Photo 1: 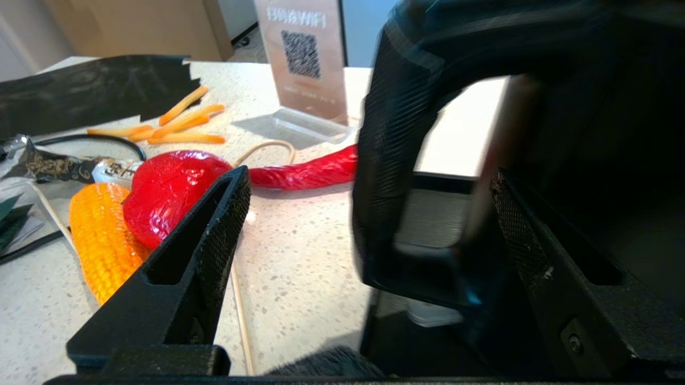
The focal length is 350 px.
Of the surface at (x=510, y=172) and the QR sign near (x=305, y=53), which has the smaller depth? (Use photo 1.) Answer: Of the surface at (x=510, y=172) and the QR sign near (x=305, y=53), the camera is closer to the surface at (x=510, y=172).
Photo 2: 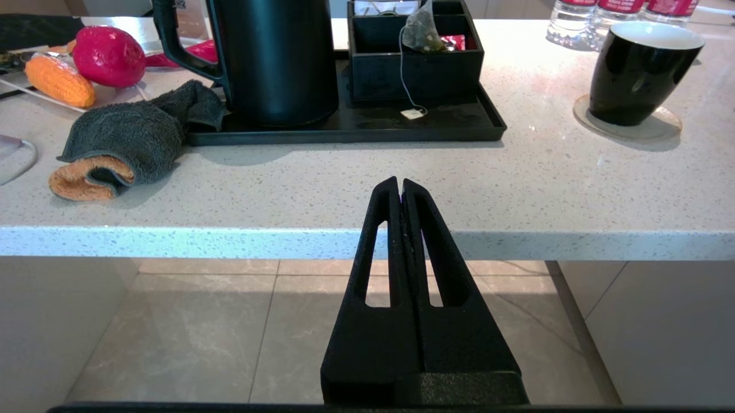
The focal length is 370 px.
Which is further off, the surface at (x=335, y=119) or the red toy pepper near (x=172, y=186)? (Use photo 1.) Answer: Seen from the camera, of the surface at (x=335, y=119) and the red toy pepper near (x=172, y=186) the further one is the surface at (x=335, y=119).
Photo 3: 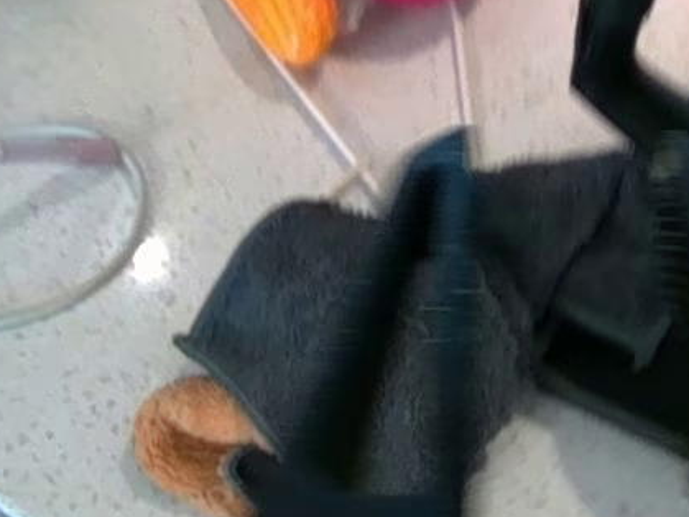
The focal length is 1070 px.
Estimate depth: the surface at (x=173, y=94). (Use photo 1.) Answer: Relative to the camera, the surface at (x=173, y=94) sits at a depth of 486 millimetres.
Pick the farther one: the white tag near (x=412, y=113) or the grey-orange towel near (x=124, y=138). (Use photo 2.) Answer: Between the white tag near (x=412, y=113) and the grey-orange towel near (x=124, y=138), the object deeper in the scene is the white tag.
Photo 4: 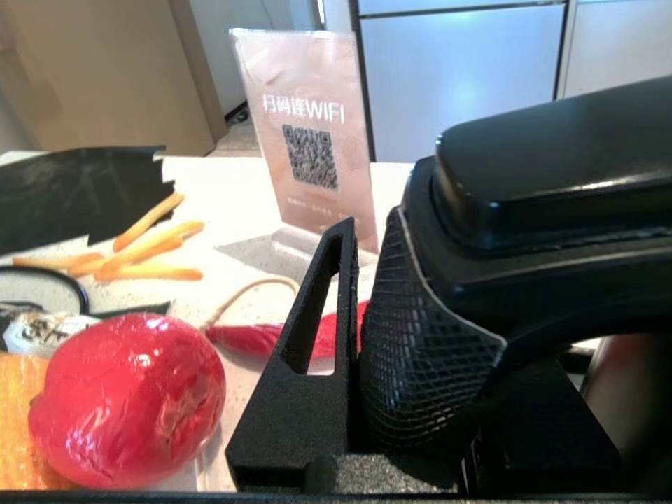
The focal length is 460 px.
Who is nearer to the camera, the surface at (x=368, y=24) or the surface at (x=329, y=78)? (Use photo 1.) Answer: Of the surface at (x=368, y=24) and the surface at (x=329, y=78), the lower depth value goes to the surface at (x=329, y=78).
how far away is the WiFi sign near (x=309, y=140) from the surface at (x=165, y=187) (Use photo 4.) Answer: Taking depth into account, the surface at (x=165, y=187) and the WiFi sign near (x=309, y=140) are 248 millimetres apart.
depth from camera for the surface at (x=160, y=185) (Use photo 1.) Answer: The distance from the camera to the surface at (x=160, y=185) comes out to 223 millimetres.
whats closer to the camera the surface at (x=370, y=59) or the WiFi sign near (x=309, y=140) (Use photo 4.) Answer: Between the surface at (x=370, y=59) and the WiFi sign near (x=309, y=140), the one more in the foreground is the WiFi sign near (x=309, y=140).
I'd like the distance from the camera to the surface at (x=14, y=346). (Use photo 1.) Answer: From where the picture was taken, the surface at (x=14, y=346) is about 229 millimetres away.
